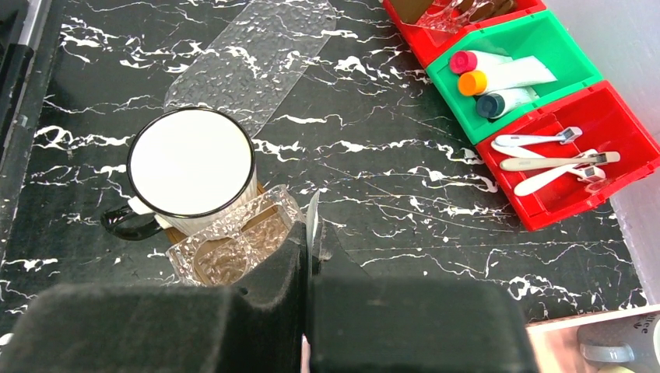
Check whether the cream mug at 191,165 measures more than 7 centimetres from side to side. Reply YES or NO. YES
which is nearer, the cream mug at 191,165 or the white tube at 521,73 The cream mug
